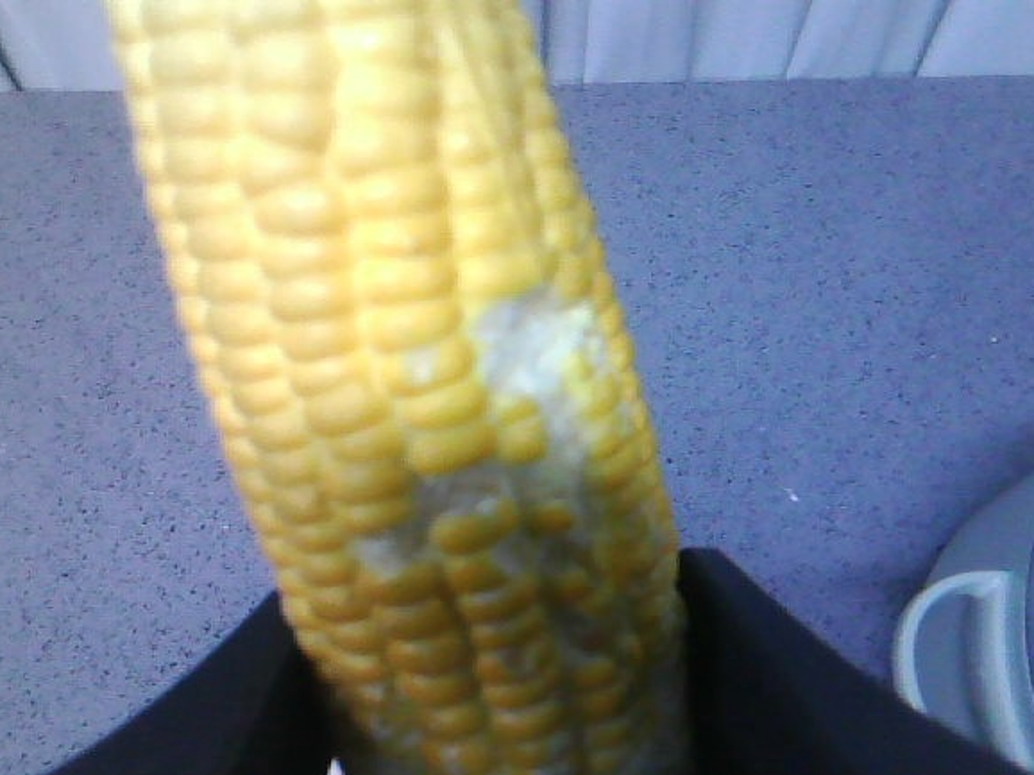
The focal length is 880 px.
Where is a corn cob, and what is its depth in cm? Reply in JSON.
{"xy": [401, 314], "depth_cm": 8.0}
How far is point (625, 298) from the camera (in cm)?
51.3
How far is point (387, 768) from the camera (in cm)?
9.9
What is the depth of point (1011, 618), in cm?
29.7
